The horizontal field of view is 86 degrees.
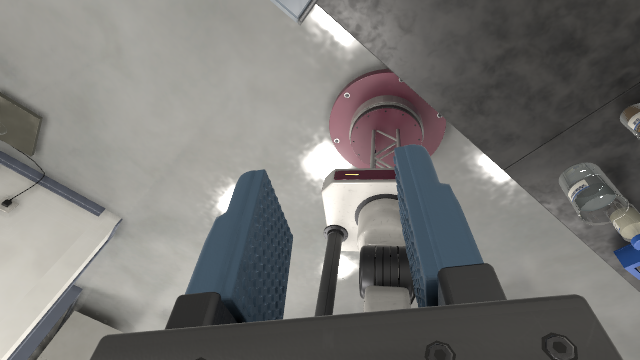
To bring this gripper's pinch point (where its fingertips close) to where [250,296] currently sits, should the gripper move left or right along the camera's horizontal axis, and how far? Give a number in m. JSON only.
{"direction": "left", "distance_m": 0.026}

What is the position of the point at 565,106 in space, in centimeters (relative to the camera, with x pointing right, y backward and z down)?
(54.2, -76.1, -16.2)

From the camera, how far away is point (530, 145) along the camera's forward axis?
830mm

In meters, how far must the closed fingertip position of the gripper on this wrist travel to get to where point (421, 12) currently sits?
0.683

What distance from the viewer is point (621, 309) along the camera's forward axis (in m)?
2.308

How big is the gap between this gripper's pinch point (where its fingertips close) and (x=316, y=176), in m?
1.862

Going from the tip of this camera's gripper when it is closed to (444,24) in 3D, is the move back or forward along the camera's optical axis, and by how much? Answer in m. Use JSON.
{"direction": "forward", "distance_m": 0.565}

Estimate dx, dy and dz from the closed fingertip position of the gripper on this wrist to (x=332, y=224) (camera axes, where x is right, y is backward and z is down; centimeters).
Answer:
(3.8, -109.6, 15.2)

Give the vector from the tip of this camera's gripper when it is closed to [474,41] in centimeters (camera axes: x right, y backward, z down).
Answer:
(31.0, -57.6, -29.1)

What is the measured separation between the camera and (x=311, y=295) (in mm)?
2737

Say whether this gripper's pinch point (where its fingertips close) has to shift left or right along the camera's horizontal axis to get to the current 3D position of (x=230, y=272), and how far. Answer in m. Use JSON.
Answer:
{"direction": "left", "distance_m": 0.030}

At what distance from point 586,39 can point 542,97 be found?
129mm

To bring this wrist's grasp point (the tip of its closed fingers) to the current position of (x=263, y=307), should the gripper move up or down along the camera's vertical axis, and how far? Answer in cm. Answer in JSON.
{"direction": "down", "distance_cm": 3.0}

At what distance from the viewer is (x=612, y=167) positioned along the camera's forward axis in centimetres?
83.4

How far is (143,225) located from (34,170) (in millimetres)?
764

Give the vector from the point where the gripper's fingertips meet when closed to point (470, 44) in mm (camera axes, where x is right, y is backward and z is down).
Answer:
(304, -581, -286)

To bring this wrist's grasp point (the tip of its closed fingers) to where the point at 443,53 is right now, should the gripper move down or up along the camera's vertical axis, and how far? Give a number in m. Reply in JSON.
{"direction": "up", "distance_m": 0.275}

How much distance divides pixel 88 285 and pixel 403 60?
3551 millimetres

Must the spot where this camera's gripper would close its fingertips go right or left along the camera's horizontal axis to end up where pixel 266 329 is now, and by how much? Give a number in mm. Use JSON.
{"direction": "left", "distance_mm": 17}

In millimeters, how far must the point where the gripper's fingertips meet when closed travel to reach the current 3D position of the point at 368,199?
1011
